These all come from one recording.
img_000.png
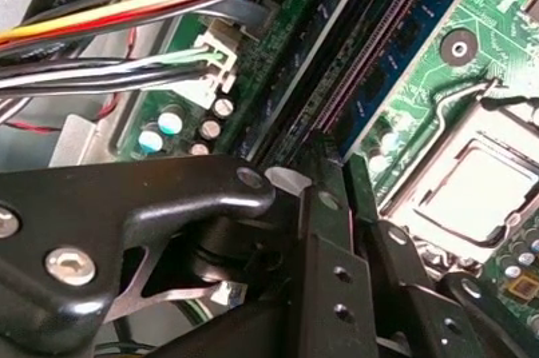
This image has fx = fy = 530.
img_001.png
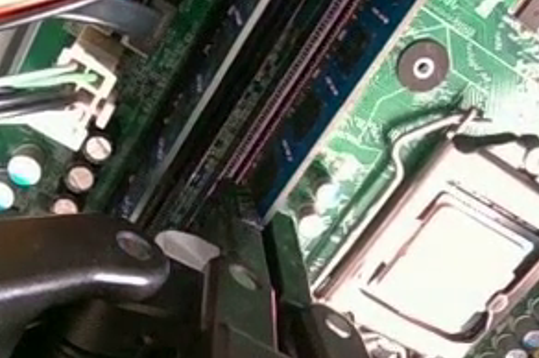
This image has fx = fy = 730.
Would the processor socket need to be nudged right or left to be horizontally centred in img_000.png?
Left

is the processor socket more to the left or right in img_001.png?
Right

